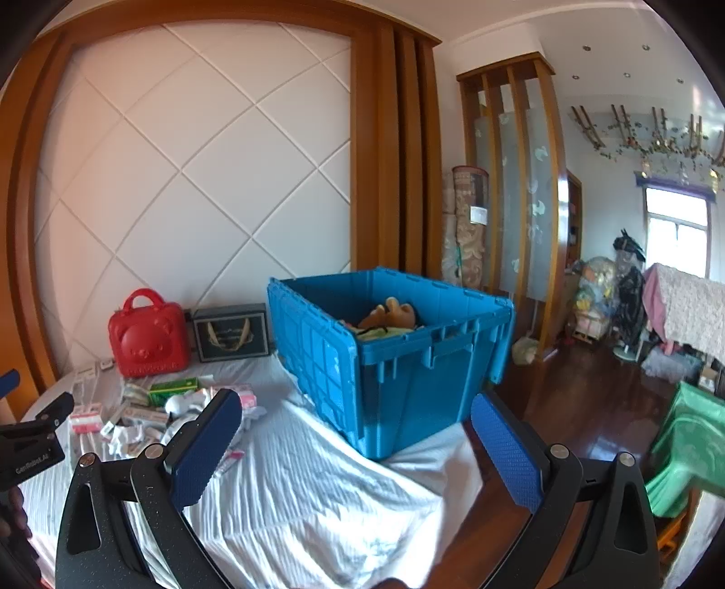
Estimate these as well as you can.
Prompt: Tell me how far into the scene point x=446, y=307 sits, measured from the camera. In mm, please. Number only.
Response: 706

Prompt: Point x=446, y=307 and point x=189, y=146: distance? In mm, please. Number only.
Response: 1096

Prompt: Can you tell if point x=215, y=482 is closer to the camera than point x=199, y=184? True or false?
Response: True.

